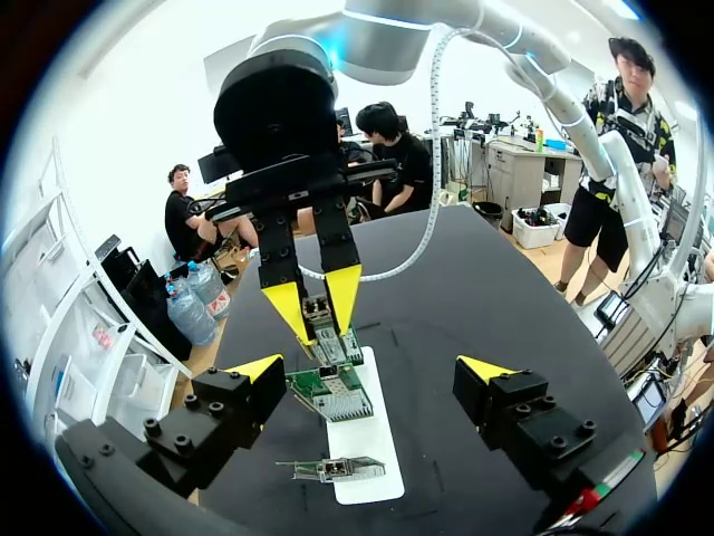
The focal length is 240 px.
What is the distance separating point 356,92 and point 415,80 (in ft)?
2.32

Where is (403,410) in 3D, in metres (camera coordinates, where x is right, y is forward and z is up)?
(0.045, 0.266, -0.178)

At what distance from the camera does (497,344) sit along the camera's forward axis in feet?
1.02

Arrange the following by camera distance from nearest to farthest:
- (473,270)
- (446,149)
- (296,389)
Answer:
1. (296,389)
2. (473,270)
3. (446,149)

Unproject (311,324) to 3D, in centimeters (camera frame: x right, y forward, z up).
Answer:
(-3.8, 15.0, -3.4)

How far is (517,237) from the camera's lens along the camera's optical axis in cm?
165.5

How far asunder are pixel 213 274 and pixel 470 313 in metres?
1.74

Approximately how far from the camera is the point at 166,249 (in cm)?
155.9

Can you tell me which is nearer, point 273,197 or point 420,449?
point 273,197

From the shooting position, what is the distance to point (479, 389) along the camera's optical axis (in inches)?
3.20

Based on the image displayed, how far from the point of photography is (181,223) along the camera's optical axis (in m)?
1.38

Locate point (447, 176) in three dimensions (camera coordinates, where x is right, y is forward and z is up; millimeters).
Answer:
(887, 2362, 1072)

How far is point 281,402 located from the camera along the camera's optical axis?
29.4cm

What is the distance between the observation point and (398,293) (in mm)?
436

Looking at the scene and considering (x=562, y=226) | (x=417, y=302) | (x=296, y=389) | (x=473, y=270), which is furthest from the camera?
(x=562, y=226)

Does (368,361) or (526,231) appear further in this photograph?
(526,231)

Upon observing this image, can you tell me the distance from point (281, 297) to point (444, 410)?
0.808ft

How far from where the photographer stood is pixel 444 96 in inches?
79.52

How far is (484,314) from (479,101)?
283.3 centimetres

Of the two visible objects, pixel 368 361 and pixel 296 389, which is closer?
pixel 296 389

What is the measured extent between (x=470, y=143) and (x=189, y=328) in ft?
9.90

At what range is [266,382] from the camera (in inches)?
3.24

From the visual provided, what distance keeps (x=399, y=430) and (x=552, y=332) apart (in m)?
0.29
